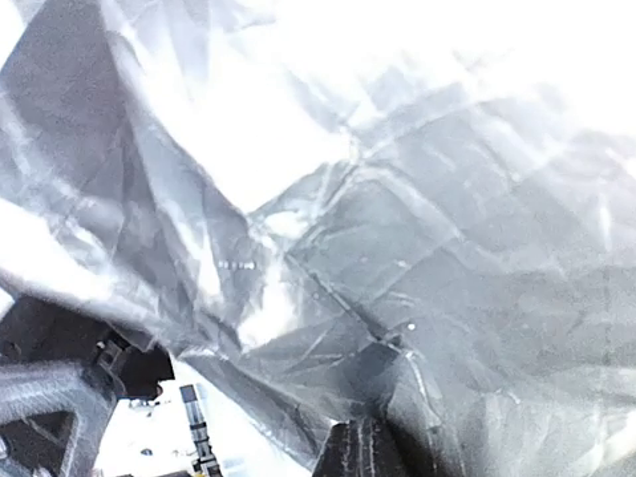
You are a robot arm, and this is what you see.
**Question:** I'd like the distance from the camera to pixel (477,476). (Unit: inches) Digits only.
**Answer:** 2.6

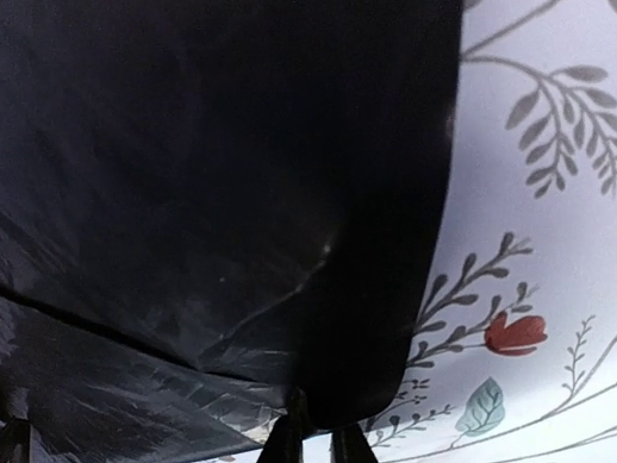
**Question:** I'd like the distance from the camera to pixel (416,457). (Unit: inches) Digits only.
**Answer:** 3.9

